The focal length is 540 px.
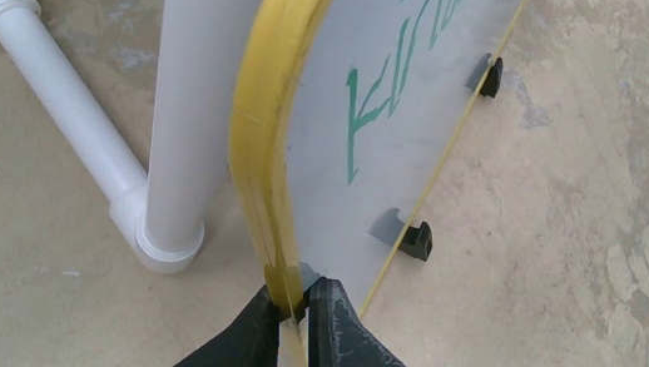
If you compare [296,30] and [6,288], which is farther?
[6,288]

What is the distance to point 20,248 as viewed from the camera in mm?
286

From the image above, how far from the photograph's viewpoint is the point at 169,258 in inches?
10.39

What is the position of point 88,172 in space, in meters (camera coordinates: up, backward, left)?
(0.006, -0.309, 0.135)

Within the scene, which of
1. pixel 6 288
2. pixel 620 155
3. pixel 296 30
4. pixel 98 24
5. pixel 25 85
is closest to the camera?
pixel 296 30

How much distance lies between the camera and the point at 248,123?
0.07m

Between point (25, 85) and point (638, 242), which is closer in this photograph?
point (25, 85)

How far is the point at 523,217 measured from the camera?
399mm

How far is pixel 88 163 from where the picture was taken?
0.927 feet

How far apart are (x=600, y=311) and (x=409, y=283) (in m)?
0.16

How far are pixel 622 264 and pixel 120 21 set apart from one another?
405mm

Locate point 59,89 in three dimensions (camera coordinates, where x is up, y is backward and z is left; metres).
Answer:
(0.049, -0.283, 0.138)

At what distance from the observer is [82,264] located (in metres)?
0.29

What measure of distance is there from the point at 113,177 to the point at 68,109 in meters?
0.04

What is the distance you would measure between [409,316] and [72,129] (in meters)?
0.23

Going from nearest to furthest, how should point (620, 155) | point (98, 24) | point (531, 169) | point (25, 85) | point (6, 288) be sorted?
1. point (6, 288)
2. point (25, 85)
3. point (98, 24)
4. point (531, 169)
5. point (620, 155)

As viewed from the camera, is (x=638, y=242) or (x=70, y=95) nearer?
(x=70, y=95)

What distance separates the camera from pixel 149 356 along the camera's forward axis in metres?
0.29

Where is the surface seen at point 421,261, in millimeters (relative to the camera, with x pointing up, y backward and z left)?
(-53, -362, -66)

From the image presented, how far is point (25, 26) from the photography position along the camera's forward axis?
11.33 inches

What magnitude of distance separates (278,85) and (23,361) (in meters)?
0.27

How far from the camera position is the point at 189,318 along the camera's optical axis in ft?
0.99

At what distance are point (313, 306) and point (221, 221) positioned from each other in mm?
213
